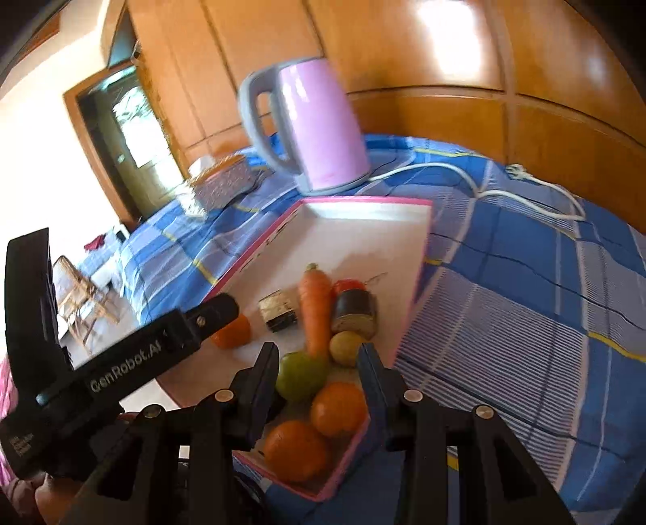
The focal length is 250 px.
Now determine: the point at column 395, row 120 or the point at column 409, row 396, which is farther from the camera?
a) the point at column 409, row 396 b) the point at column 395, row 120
b
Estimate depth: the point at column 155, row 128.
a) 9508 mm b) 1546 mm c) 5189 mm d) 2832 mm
d
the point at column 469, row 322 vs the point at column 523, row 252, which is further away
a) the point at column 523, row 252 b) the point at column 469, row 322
a
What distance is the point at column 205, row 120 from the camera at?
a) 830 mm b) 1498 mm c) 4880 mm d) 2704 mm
a
